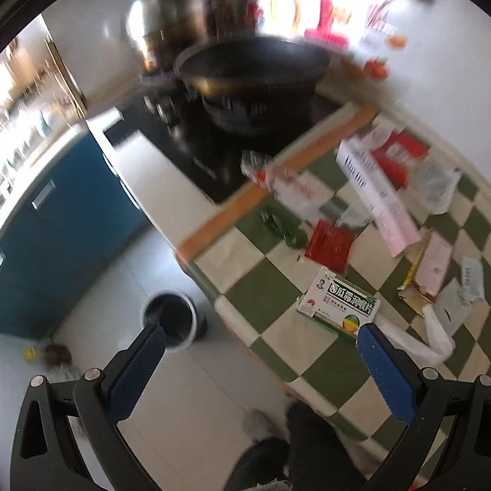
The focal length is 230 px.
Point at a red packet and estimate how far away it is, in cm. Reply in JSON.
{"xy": [328, 243], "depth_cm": 31.2}
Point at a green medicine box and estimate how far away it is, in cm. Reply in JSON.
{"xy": [338, 301], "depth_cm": 27.0}
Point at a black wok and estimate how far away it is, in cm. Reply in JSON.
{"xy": [255, 72], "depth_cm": 40.1}
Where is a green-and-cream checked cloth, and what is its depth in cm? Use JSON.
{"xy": [282, 301], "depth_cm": 29.6}
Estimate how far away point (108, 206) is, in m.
0.900
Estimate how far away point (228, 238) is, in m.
0.331
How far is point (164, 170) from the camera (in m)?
0.390
